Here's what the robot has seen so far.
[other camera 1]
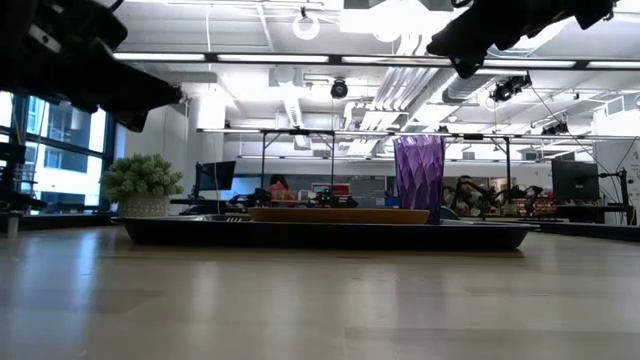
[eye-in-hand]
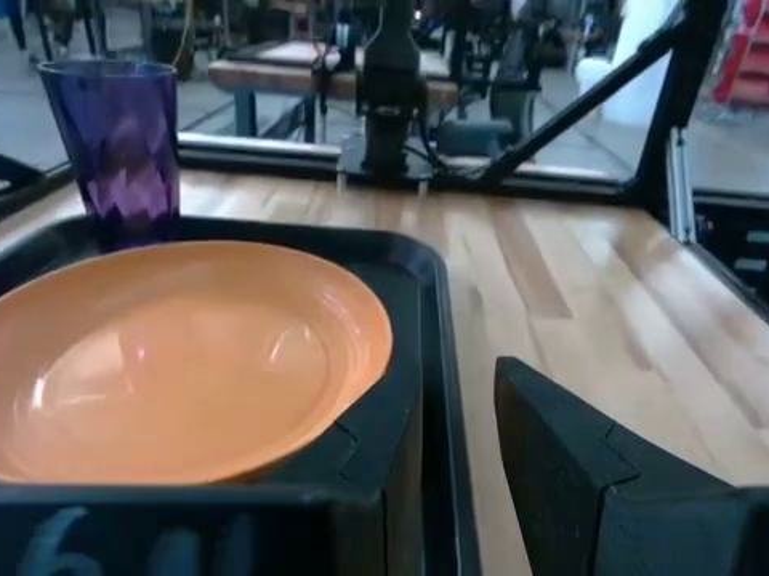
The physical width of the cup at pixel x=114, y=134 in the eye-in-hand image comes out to 3.2 inches.
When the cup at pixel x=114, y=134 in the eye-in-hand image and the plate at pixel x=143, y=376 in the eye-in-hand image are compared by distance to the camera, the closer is the plate.
